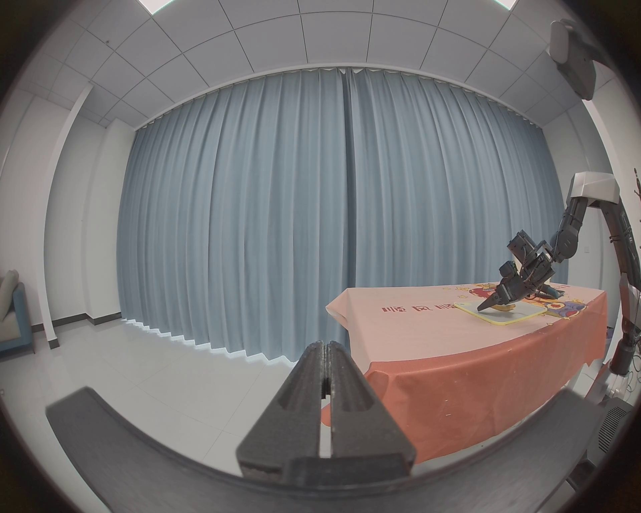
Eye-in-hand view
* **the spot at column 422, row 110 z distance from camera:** 1.21 m
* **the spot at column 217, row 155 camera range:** 1.34 m
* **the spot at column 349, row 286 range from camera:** 1.27 m
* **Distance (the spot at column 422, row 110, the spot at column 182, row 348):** 3.30 m
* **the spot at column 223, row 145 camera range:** 1.34 m
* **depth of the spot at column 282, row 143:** 1.31 m
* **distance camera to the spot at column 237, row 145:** 1.34 m
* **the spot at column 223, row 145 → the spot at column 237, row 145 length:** 0.16 m
